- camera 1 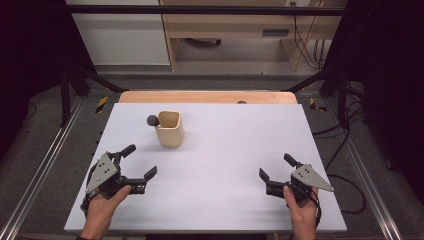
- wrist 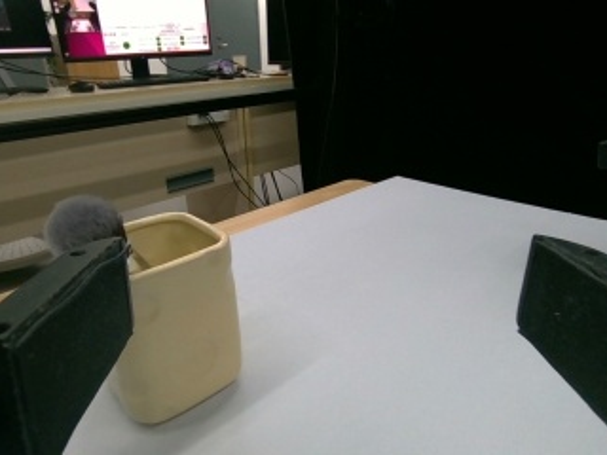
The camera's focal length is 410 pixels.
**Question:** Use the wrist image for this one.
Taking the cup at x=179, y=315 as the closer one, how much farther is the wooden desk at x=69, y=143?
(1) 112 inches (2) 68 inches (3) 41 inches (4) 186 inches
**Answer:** (3) 41 inches

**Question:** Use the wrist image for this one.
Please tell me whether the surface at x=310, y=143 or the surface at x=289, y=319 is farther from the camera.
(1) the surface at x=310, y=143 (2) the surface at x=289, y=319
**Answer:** (1) the surface at x=310, y=143

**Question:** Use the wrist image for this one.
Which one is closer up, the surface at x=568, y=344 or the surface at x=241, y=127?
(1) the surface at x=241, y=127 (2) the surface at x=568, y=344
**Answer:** (2) the surface at x=568, y=344

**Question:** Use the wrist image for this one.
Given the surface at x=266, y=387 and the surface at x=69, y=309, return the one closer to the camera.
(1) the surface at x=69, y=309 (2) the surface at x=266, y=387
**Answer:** (1) the surface at x=69, y=309

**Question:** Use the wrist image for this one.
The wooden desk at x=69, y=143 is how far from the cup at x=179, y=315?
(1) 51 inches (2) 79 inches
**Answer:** (1) 51 inches

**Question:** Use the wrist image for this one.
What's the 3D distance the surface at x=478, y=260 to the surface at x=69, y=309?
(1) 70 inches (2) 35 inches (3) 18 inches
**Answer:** (3) 18 inches

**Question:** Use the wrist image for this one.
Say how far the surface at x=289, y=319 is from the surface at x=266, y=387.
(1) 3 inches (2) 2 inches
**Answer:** (1) 3 inches

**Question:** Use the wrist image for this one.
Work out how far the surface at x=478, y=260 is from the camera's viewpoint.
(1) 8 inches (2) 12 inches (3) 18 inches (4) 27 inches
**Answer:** (3) 18 inches

